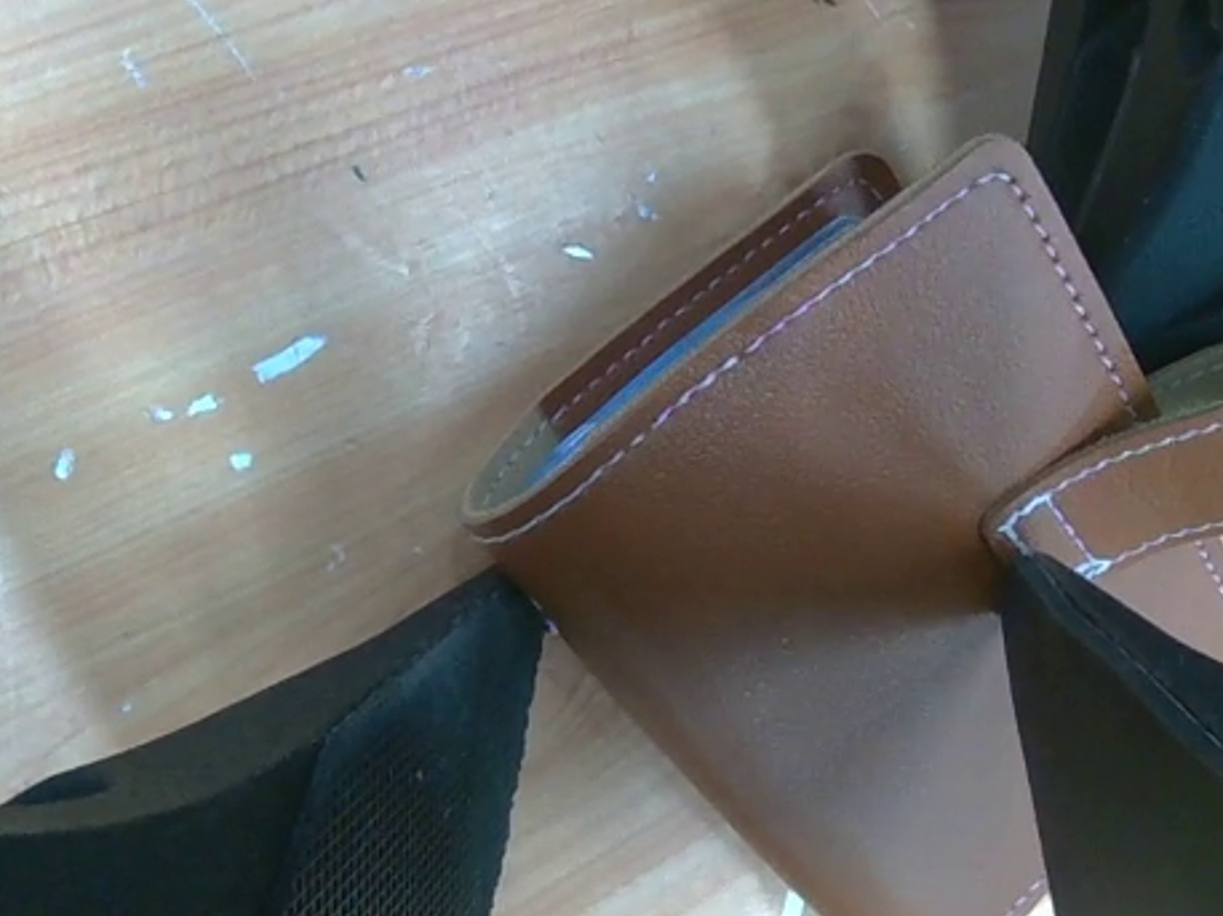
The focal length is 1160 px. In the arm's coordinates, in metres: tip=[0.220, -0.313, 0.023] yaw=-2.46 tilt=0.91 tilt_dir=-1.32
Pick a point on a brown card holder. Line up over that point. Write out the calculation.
Brown card holder: at (879, 412)
Going straight down, the gripper lands at: (765, 574)
Error right in the picture ≈ 0.002 m
Error up in the picture ≈ 0.023 m
Picture right, in the arm's axes = (cos(yaw), sin(yaw)) = (cos(-2.46), sin(-2.46)) = (-0.777, -0.630)
Picture up, in the arm's axes = (-sin(yaw), cos(yaw)) = (0.630, -0.777)
Move = error right × picture right + error up × picture up = 0.002 × (-0.777, -0.630) + 0.023 × (0.630, -0.777) = (0.013, -0.019) m
Goal = tip + move = (0.220, -0.313) + (0.013, -0.019) = (0.233, -0.332) m
Distance to move = √(0.013² + (-0.019)²) = 0.023 m
Already lined up (within 0.02 m)? 0.023 ≥ 0.02, so no
